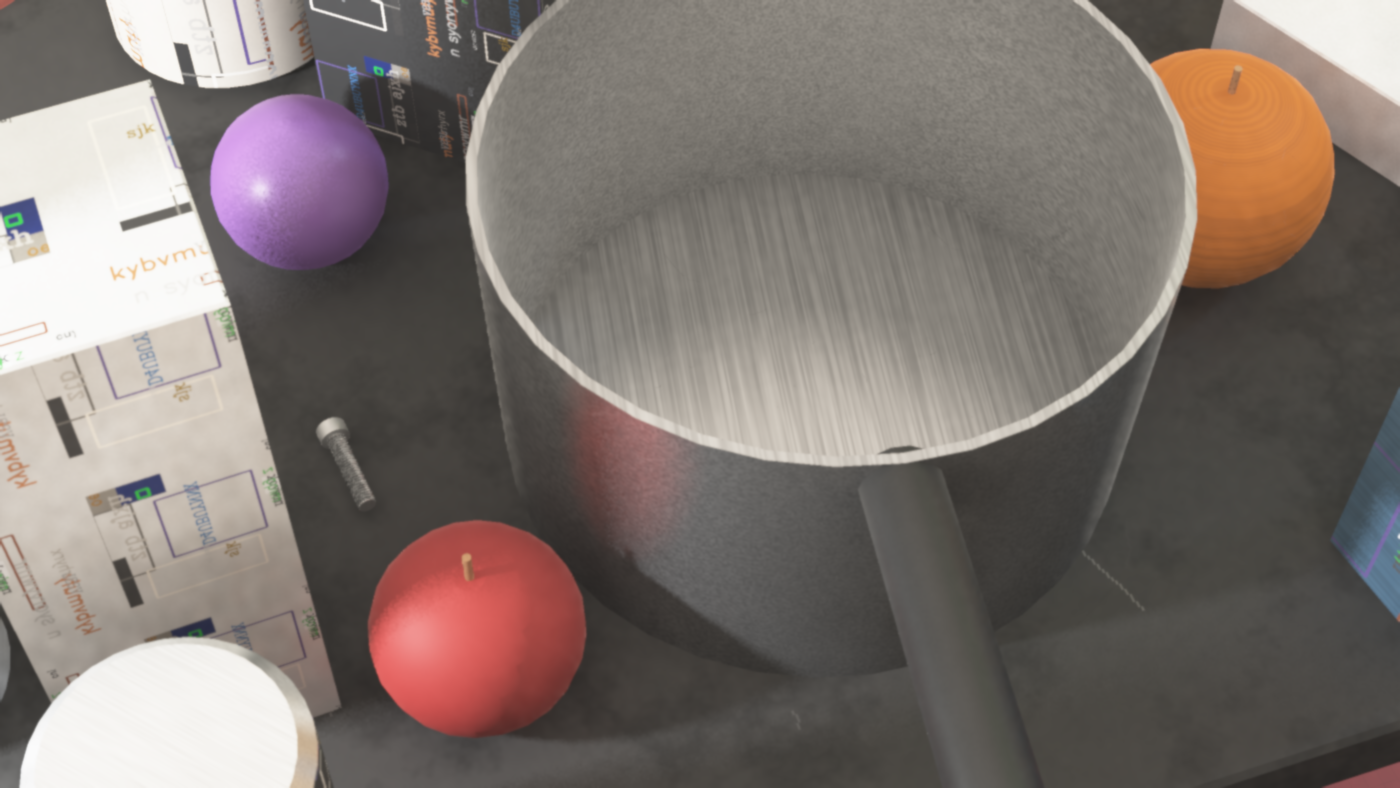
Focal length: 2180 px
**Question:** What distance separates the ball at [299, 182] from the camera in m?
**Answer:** 0.679 m

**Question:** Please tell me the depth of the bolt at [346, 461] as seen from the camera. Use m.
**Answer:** 0.670 m

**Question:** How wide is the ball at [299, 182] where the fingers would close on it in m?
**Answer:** 0.055 m

